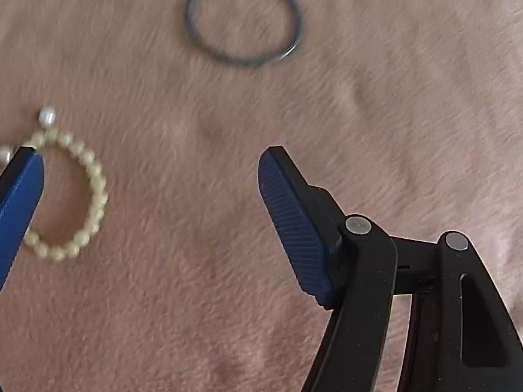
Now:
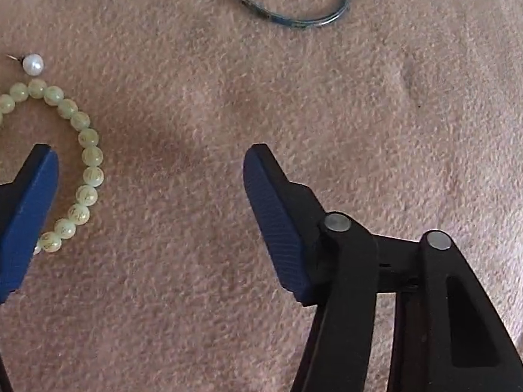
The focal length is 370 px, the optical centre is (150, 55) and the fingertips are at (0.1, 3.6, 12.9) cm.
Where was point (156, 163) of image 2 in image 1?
[147, 183]
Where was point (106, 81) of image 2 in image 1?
[105, 124]
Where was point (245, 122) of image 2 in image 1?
[214, 147]
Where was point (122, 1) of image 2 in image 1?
[112, 58]
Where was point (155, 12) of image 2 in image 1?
[139, 65]
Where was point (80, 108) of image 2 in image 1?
[86, 146]
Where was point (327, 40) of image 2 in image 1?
[282, 73]
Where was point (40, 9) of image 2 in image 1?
[49, 71]
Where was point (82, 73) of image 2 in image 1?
[85, 119]
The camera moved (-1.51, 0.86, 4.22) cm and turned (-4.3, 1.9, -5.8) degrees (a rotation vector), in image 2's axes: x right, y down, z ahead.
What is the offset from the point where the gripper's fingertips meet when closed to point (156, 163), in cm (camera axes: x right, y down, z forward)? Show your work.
Same point in image 1: (147, 183)
Lens distortion: small
Corrected for the turn = (147, 183) rotated by (4.3, -1.9, 5.8) degrees = (124, 151)
Disparity in x = 124 - 156 = -32 px
Pixels from centre = 124 - 150 = -26 px
Depth = (focal length * move right - pixels from centre * move ahead) / disparity = (370 * (-1.51) - (-26) * 4.22) / (-32) = (-558.7 - (-109.72)) / (-32) = -448.98 / (-32) = 14.0 cm
Right of the camera = (x - centre x) * depth / focal length = (156 - 150) * 14.0 / 370 = 0.2 cm
Down from the camera = (y - centre y) * depth / focal length = (163 - 55) * 14.0 / 370 = 4.1 cm
Offset = (right, down, depth) - fingertips = (0.2, 4.1, 14.0) - (0.1, 3.6, 12.9) = (0.1, 0.5, 1.1) cm
Would the fingertips close on that exact spot? maybe
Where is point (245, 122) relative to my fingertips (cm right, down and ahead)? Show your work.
Same point in image 1: (214, 147)
Lens distortion: small
Corrected for the turn = (214, 147) rotated by (4.3, -1.9, 5.8) degrees = (193, 123)
Disparity in x = 193 - 245 = -52 px
Pixels from centre = 193 - 150 = 43 px
Depth = (focal length * move right - pixels from centre * move ahead) / disparity = (370 * (-1.51) - 43 * 4.22) / (-52) = (-558.7 - 181.46) / (-52) = -740.16 / (-52) = 14.2 cm
Right of the camera: about 3.8 cm
Down from the camera: about 2.7 cm
Offset = (right, down, depth) - fingertips = (3.8, 2.7, 14.2) - (0.1, 3.6, 12.9) = (3.7, -0.9, 1.3) cm
Would the fingertips close on that exact spot? maybe
